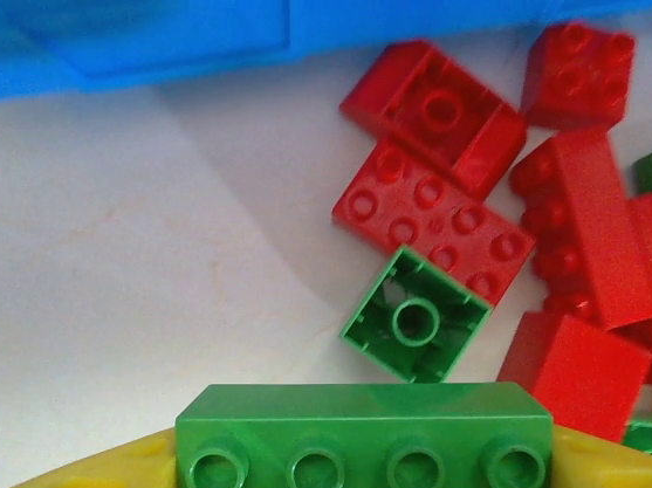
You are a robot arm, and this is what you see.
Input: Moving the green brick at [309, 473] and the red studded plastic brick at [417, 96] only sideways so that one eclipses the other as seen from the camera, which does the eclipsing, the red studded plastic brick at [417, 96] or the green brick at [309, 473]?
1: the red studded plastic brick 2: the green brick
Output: 2: the green brick
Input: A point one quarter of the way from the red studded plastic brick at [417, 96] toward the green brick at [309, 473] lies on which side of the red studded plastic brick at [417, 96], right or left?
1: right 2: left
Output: 2: left
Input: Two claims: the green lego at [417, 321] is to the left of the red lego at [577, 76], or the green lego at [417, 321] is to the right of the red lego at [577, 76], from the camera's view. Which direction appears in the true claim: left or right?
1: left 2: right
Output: 1: left
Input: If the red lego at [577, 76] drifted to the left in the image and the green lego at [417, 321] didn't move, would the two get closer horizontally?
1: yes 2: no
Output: 1: yes
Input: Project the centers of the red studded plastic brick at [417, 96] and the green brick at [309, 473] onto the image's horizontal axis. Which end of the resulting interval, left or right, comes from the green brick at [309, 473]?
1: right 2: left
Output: 2: left
